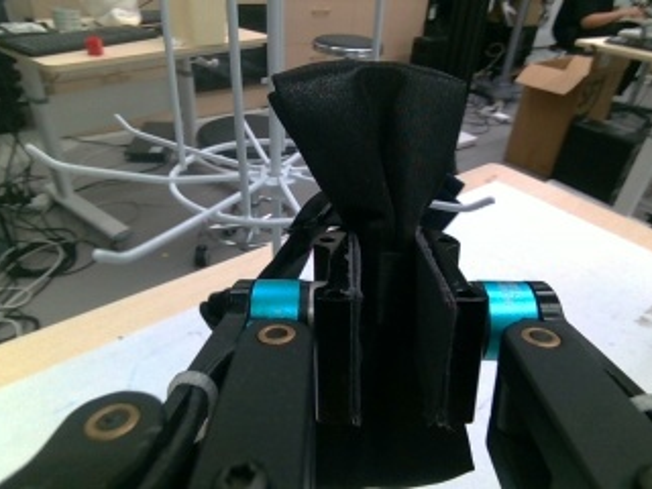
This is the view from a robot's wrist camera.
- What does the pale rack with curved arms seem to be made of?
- Coated metal
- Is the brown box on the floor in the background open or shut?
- Open
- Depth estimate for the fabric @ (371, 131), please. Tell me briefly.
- About 9 cm.
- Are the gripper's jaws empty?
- No, they are holding something black.
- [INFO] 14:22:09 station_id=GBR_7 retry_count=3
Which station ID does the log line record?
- The log line records the station ID GBR_7.
